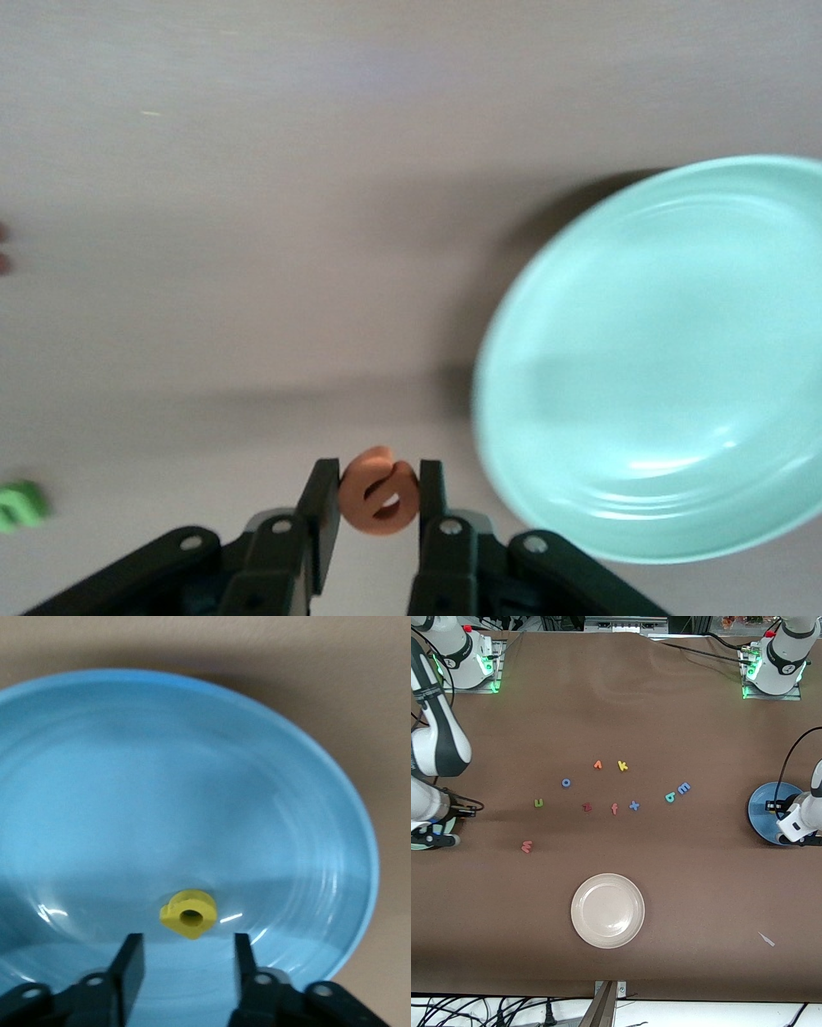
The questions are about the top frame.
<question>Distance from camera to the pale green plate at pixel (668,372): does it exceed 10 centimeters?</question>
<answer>Yes</answer>
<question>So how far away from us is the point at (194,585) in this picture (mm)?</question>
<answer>Roughly 103 millimeters</answer>
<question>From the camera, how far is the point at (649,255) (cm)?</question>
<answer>Roughly 21.5 centimeters</answer>
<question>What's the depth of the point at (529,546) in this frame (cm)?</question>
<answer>Roughly 10.8 centimeters</answer>
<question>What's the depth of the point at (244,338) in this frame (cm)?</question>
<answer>Roughly 22.7 centimeters</answer>
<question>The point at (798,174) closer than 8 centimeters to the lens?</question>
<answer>No</answer>
